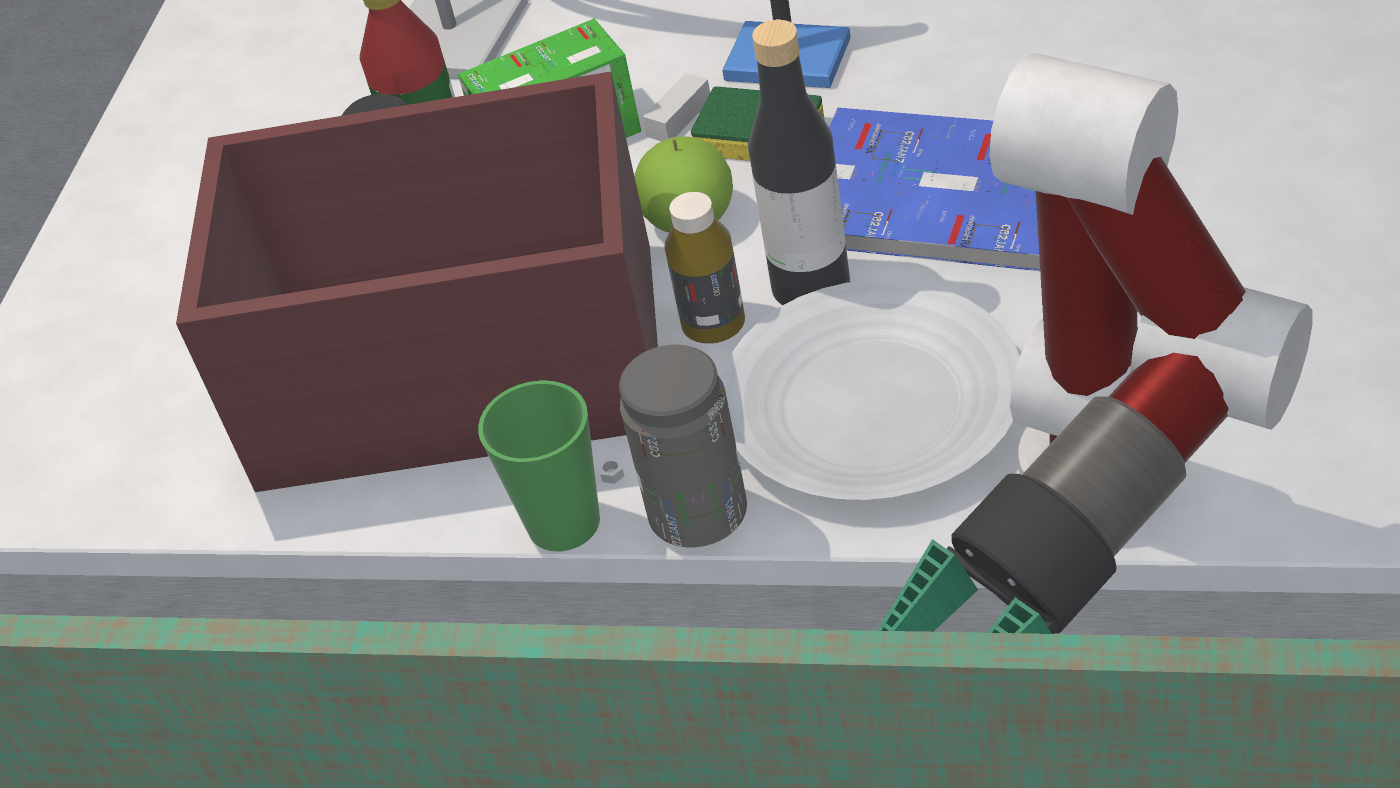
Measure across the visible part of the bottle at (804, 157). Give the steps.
True span ~ 5.9 cm
Edges: (751, 166), (834, 153)
Span in the image = sqrt((834 - 751)**2 + (166 - 153)**2) = 84 px
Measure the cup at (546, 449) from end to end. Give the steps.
True span ~ 11.6 cm
Edges: (515, 386), (590, 537)
Span in the image = sqrt((590 - 515)**2 + (537 - 386)**2) = 169 px
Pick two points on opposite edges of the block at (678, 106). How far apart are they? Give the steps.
True span ~ 7.1 cm
Edges: (648, 136), (706, 79)
Span in the image = sqrt((706 - 648)**2 + (136 - 79)**2) = 81 px
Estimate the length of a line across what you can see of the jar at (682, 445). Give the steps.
True span ~ 6.7 cm
Edges: (632, 458), (733, 433)
Span in the image = sqrt((733 - 632)**2 + (458 - 433)**2) = 104 px
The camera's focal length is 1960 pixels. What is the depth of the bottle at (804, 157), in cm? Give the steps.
Depth = focal length * true span / span in the image = 1960 * 5.9 / 84 = 137.7 cm
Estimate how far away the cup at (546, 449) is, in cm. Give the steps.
Depth = focal length * true span / span in the image = 1960 * 11.6 / 169 = 134.5 cm
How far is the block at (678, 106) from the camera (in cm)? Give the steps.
Depth = focal length * true span / span in the image = 1960 * 7.1 / 81 = 171.8 cm
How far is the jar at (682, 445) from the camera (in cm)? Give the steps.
Depth = focal length * true span / span in the image = 1960 * 6.7 / 104 = 126.3 cm
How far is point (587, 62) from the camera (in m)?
1.580
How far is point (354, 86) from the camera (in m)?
1.746
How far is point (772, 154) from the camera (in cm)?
135.9
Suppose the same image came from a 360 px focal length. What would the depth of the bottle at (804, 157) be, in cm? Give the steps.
Depth = focal length * true span / span in the image = 360 * 5.9 / 84 = 25.3 cm
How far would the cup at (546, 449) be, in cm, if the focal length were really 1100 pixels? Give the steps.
Depth = focal length * true span / span in the image = 1100 * 11.6 / 169 = 75.5 cm
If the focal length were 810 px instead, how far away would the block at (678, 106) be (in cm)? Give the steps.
Depth = focal length * true span / span in the image = 810 * 7.1 / 81 = 71.0 cm
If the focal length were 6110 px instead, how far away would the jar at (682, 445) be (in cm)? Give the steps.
Depth = focal length * true span / span in the image = 6110 * 6.7 / 104 = 393.6 cm
